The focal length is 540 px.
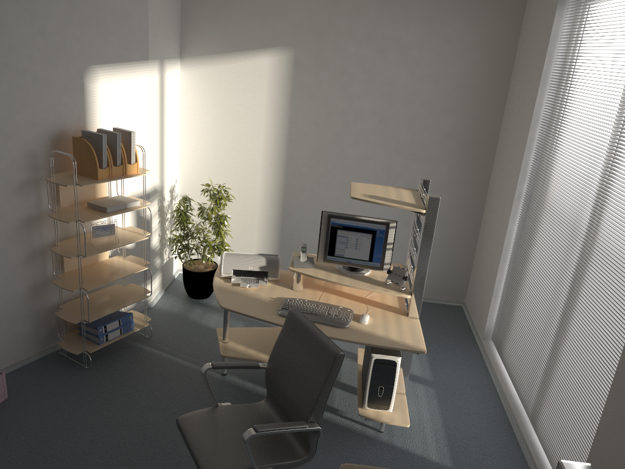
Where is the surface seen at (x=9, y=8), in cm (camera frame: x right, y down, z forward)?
(-182, -135, 325)

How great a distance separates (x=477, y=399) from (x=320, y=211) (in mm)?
2277

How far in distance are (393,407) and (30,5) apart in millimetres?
3456

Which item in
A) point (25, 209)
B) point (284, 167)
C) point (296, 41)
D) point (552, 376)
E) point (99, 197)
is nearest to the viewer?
point (552, 376)

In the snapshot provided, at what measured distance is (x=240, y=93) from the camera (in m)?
5.05

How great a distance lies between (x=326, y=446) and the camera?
3.42 meters

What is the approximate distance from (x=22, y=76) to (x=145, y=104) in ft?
3.38

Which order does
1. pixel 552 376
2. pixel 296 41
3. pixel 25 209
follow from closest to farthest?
pixel 552 376
pixel 25 209
pixel 296 41

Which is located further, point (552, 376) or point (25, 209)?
point (25, 209)

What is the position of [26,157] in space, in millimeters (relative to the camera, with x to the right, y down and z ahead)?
(-1886, -509, 3570)

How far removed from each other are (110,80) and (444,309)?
12.1 feet

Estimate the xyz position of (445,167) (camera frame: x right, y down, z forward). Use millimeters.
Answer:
(1262, -638, 5120)

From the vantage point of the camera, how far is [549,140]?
399 cm

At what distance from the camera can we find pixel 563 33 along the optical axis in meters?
3.95

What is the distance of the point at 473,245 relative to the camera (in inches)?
211

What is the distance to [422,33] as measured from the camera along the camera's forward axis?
187 inches

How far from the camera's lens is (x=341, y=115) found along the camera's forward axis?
5040mm

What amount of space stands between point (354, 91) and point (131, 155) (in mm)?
2140

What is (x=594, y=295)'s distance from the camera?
3007mm

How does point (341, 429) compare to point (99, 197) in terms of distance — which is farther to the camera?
point (99, 197)

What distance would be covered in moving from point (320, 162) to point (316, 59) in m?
0.94

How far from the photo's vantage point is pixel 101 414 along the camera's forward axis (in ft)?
11.5

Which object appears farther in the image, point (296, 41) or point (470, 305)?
point (470, 305)
